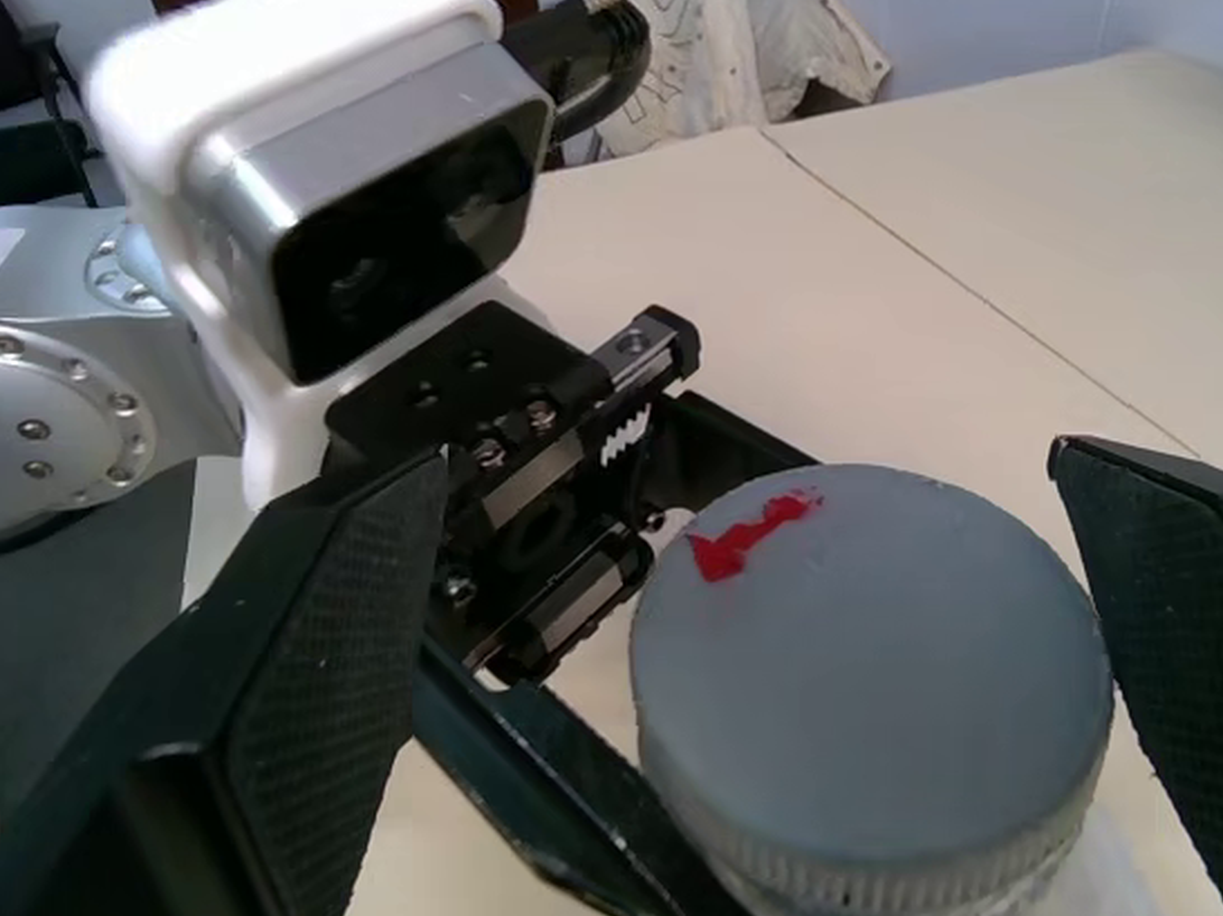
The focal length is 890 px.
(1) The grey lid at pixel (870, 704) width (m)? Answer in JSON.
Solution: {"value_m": 0.045}
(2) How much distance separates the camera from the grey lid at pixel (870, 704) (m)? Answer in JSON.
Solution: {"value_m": 0.082}
